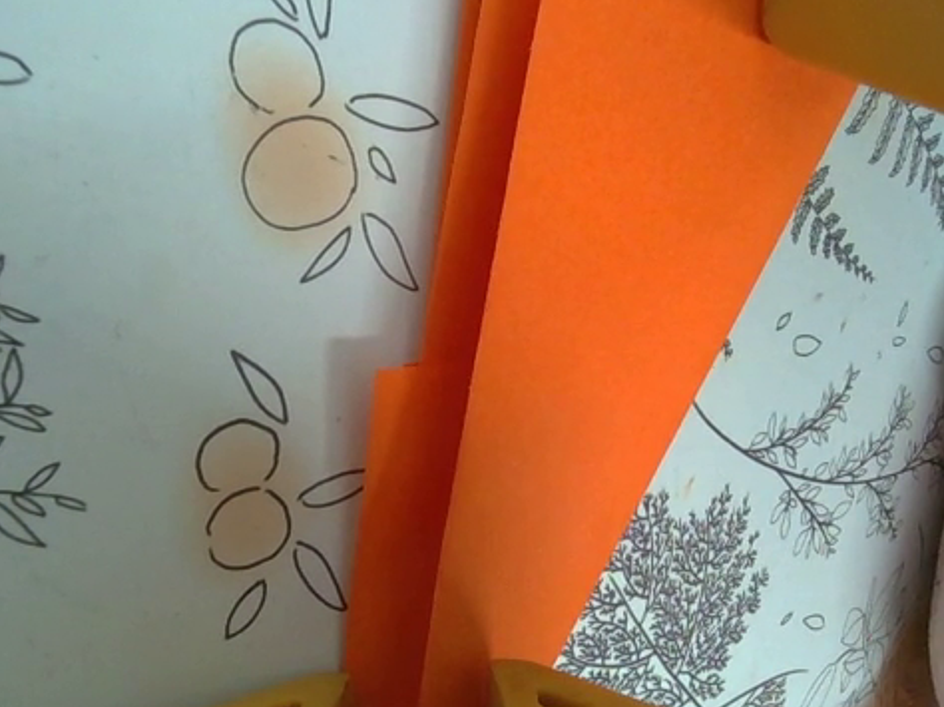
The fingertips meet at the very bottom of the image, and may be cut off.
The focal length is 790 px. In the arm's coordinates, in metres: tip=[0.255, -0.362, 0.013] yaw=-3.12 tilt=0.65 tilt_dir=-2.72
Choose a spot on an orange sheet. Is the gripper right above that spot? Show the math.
Orange sheet: pixel (670, 146)
Spot straight below the gripper: (417, 702)
Gap right in the image ~ 0.033 m
Gap up in the image ~ 0.064 m
Image right, in the arm's axes = (cos(yaw), sin(yaw)) = (cos(-3.12), sin(-3.12)) = (-1.000, -0.022)
Image up, in the arm's axes = (-sin(yaw), cos(yaw)) = (0.022, -1.000)
Move = gap right * image right + gap up * image up = 0.033 * (-1.000, -0.022) + 0.064 * (0.022, -1.000) = (-0.032, -0.065) m
New position = tip + move = (0.255, -0.362) + (-0.032, -0.065) = (0.223, -0.427) m
Length of the move = sqrt((-0.032)**2 + (-0.065)**2) = 0.072 m
Lined up (within 0.02 m)? 0.072 >= 0.02, so no
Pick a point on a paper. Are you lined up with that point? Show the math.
Paper: pixel (54, 130)
Spot straight below the gripper: (417, 702)
Gap right in the image ~ -0.033 m
Gap up in the image ~ 0.064 m
Image right, in the arm's axes = (cos(yaw), sin(yaw)) = (cos(-3.12), sin(-3.12)) = (-1.000, -0.022)
Image up, in the arm's axes = (-sin(yaw), cos(yaw)) = (0.022, -1.000)
Move = gap right * image right + gap up * image up = -0.033 * (-1.000, -0.022) + 0.064 * (0.022, -1.000) = (0.034, -0.063) m
New position = tip + move = (0.255, -0.362) + (0.034, -0.063) = (0.289, -0.425) m
Length of the move = sqrt(0.034**2 + (-0.063)**2) = 0.072 m
Lined up (within 0.02 m)? 0.072 >= 0.02, so no
